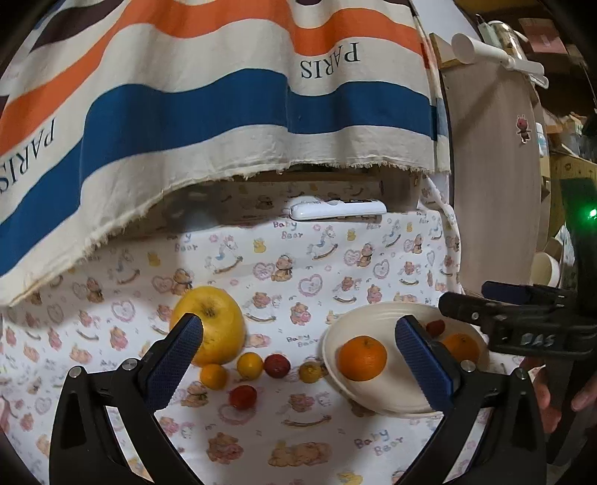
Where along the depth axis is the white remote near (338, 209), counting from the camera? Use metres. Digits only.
0.301
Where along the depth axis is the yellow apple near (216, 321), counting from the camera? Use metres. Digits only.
0.212
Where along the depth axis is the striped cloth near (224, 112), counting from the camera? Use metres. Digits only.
0.187
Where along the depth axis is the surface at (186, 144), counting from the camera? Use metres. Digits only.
0.201
